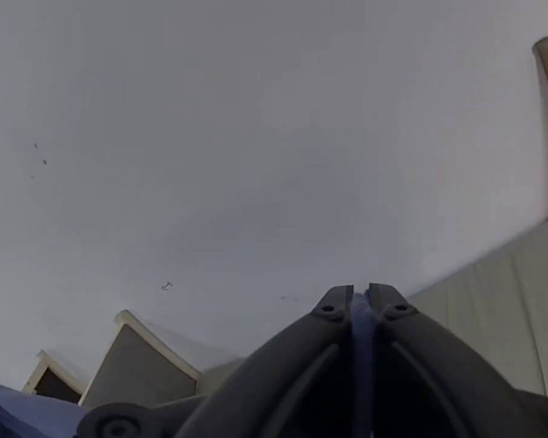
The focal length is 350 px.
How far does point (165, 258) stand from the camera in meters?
1.06

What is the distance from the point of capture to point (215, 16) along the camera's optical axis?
66.2cm

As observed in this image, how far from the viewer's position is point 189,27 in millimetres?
685

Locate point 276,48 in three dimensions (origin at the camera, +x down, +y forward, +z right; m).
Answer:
(-0.360, 0.679, -0.007)

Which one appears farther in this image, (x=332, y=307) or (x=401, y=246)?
(x=401, y=246)

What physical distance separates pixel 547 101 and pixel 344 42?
529mm

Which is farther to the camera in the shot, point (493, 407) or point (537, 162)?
point (537, 162)

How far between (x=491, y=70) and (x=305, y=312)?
87.2cm

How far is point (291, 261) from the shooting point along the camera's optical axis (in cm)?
97.7

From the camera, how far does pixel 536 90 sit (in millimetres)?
611

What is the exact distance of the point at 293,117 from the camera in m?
0.76

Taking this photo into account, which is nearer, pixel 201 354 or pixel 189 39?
pixel 189 39

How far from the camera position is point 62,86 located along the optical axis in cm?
81.8

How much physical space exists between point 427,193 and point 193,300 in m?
0.81

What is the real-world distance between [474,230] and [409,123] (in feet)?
1.23

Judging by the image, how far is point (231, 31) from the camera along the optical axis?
0.68 meters

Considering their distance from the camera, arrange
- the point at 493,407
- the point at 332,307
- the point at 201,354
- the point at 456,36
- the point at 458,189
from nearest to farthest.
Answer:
the point at 493,407
the point at 332,307
the point at 456,36
the point at 458,189
the point at 201,354

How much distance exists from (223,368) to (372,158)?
3.194 ft

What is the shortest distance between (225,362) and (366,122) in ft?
3.42

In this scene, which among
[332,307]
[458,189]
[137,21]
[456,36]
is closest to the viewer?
[332,307]

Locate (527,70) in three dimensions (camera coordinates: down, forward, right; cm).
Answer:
(-33.0, 59.3, 58.0)

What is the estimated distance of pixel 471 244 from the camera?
864 mm

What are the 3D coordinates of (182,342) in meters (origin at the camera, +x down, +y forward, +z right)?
(0.476, 1.280, -0.362)
